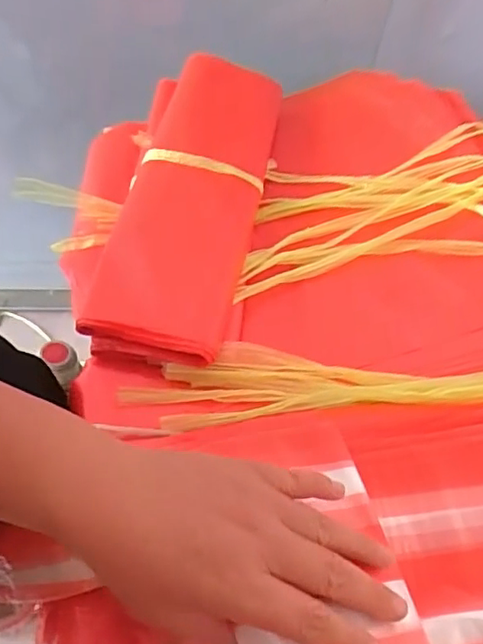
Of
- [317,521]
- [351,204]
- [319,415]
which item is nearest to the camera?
[317,521]

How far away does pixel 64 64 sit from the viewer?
1.019m

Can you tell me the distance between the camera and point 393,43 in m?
0.756

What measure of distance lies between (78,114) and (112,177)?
0.651 metres

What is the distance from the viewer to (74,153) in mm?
1236

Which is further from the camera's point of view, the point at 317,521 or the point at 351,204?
the point at 351,204

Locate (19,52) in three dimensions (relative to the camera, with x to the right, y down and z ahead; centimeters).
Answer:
(-37.5, -45.0, 100.1)

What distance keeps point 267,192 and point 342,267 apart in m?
0.110

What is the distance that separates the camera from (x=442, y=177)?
60.1 centimetres

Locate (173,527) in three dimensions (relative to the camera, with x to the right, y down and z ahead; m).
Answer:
(-0.032, 0.098, 0.272)

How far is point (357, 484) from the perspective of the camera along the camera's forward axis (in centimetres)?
36.6

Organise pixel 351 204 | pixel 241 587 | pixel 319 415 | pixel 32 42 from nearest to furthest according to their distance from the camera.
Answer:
1. pixel 241 587
2. pixel 319 415
3. pixel 351 204
4. pixel 32 42

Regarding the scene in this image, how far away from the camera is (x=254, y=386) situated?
1.473 feet

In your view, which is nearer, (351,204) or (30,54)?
(351,204)

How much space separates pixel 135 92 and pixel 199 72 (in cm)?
46.7

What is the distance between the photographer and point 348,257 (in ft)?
1.816

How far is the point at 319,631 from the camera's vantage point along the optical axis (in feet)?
0.911

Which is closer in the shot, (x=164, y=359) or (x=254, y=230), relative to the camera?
(x=164, y=359)

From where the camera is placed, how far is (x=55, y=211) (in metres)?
0.979

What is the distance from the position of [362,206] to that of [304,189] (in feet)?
0.194

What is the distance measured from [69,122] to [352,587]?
108.2 cm

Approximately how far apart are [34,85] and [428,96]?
72.2 centimetres

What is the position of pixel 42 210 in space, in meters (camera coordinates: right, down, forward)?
(-0.336, -0.186, 0.982)
